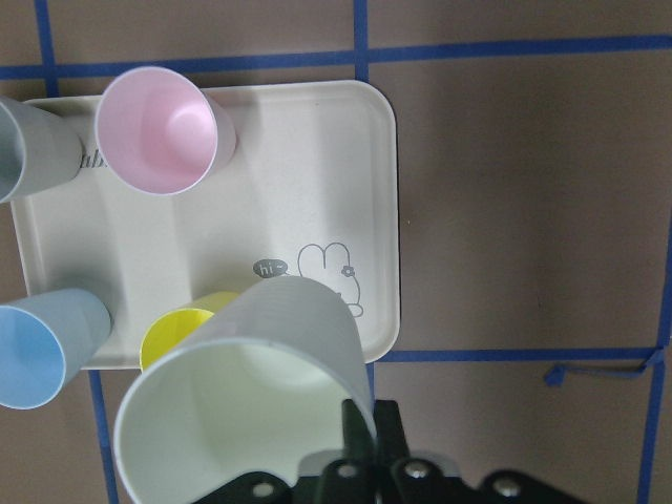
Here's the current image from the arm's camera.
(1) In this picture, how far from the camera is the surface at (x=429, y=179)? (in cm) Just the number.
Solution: 37.7
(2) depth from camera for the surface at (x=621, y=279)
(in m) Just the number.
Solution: 0.385
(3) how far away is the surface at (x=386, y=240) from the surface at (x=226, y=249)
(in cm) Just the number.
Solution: 13.0
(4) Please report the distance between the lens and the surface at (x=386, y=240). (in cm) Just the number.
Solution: 38.6
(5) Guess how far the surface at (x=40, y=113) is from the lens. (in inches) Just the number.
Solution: 13.7
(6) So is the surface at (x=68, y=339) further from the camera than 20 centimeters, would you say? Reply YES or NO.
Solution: YES
